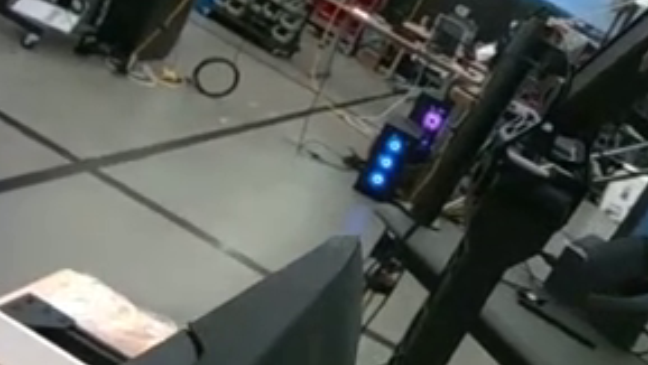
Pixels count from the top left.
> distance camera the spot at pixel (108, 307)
The camera is 0.890m from the spot at pixel (108, 307).
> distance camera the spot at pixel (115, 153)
The camera is 3.381m from the spot at pixel (115, 153).
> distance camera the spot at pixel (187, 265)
The camera is 2.810m from the spot at pixel (187, 265).
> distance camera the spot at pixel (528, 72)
The camera is 1.106m from the spot at pixel (528, 72).
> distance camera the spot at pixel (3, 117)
The camera is 3.223m from the spot at pixel (3, 117).
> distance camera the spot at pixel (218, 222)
The camera is 3.207m from the spot at pixel (218, 222).
